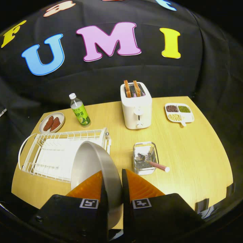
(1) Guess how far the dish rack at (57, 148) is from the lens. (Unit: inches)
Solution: Around 17.5 in.
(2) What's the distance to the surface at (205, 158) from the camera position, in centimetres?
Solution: Around 32.4 cm.
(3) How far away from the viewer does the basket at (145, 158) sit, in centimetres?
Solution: Around 35.6 cm.
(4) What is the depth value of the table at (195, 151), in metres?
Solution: Around 0.360 m.
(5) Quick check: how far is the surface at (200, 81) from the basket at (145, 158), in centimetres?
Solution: Around 86.4 cm.
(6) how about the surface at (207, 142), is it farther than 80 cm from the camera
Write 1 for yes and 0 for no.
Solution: 0
